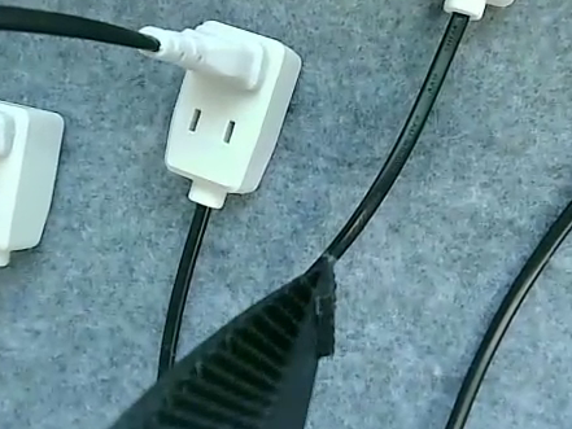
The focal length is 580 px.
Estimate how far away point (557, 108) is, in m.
0.179
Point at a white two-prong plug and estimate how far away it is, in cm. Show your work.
Location: (241, 74)
Opposite edges: (217, 23), (247, 191)
Size in the image = √((247 - 217)² + (191 - 23)²) = 171 px
True size ≈ 5.1 cm
Depth = focal length × true size / size in the image = 580 × 5.1 / 171 = 17.3 cm
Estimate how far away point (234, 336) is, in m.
0.103
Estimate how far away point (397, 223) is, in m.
0.186
